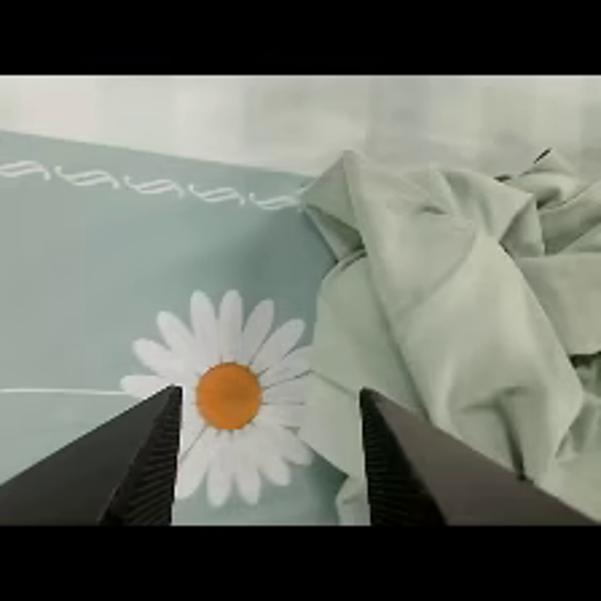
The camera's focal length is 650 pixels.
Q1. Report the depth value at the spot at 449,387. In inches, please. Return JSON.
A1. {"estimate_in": 13.0}

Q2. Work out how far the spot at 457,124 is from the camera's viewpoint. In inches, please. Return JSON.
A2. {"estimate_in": 16.0}

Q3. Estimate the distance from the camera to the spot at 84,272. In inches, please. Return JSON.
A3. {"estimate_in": 13.3}

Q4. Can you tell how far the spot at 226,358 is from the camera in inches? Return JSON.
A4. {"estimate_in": 14.2}

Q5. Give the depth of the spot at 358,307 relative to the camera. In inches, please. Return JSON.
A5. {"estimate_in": 15.1}

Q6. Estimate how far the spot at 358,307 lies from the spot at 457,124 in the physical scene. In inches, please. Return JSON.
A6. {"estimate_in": 5.3}

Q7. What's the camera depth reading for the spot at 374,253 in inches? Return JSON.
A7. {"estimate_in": 13.7}

